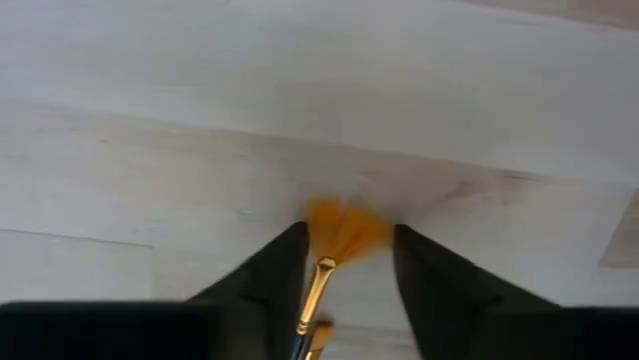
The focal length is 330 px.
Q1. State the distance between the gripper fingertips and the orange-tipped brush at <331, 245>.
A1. Estimated at 7 millimetres.

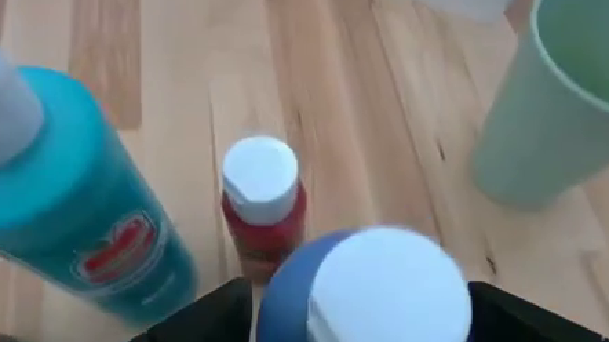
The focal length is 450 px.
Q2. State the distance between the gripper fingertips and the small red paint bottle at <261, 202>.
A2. Estimated at 58 millimetres.

